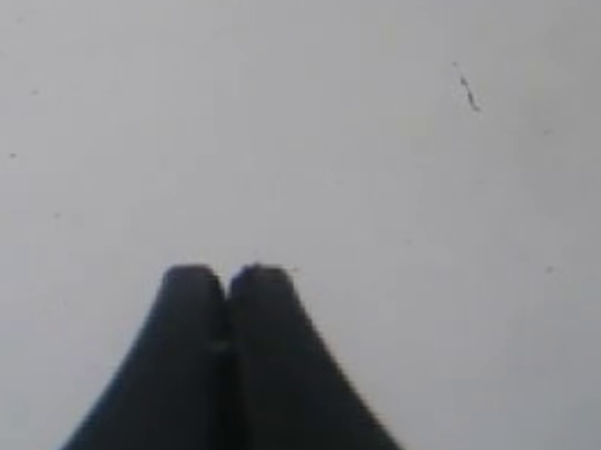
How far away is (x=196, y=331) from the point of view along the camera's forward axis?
101 mm

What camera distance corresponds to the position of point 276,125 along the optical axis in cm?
49.8

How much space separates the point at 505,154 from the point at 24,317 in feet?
0.65

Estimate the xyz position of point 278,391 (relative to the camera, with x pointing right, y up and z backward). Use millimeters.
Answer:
(-2, -13, -93)

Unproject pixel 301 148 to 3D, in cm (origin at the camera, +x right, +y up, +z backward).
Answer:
(0.1, 3.2, -48.2)

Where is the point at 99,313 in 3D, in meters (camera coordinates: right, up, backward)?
(-0.072, -0.032, -0.412)

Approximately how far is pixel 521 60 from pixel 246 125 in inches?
5.04

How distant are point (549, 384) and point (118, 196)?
0.19 meters

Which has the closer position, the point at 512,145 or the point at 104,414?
the point at 104,414

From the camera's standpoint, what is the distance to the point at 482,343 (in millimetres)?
377

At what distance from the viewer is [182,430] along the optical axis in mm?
87

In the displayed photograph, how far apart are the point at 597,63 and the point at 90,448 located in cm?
45.4

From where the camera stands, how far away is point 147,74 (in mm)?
555

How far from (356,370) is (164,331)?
277 millimetres

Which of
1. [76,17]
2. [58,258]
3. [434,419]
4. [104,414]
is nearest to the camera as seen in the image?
[104,414]

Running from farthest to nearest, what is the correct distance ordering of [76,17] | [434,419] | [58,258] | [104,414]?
1. [76,17]
2. [58,258]
3. [434,419]
4. [104,414]

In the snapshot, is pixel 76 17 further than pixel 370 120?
Yes

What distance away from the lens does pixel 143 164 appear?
1.596 ft

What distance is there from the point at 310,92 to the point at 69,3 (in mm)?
196

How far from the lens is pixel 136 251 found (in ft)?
1.44

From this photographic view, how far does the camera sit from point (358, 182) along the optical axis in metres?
0.46

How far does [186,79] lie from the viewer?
1.787 feet

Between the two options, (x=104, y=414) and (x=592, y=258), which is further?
(x=592, y=258)
